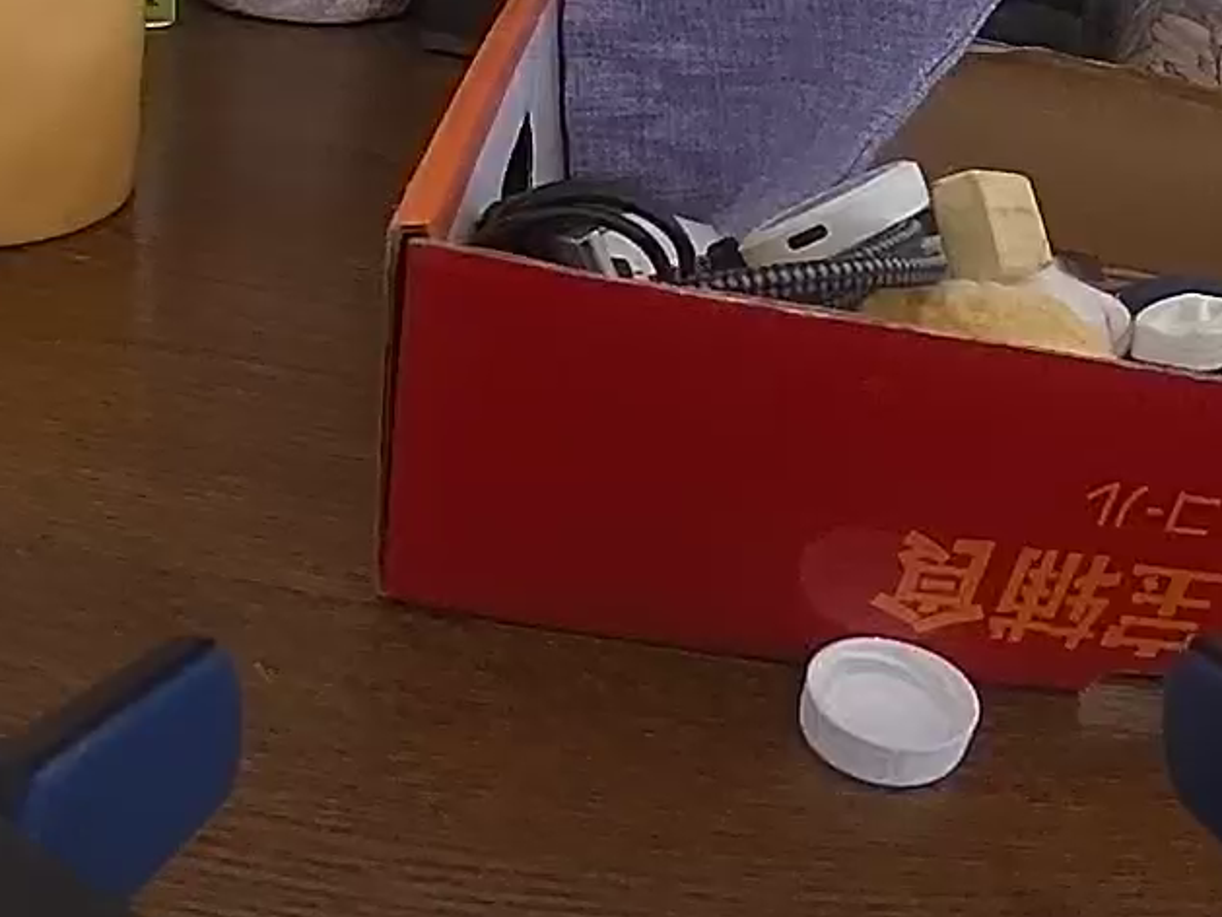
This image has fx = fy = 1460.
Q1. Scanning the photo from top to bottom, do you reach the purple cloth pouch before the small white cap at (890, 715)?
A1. yes

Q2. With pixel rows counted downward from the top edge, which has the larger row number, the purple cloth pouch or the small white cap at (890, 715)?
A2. the small white cap

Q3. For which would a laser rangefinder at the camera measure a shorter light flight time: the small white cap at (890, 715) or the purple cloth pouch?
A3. the small white cap

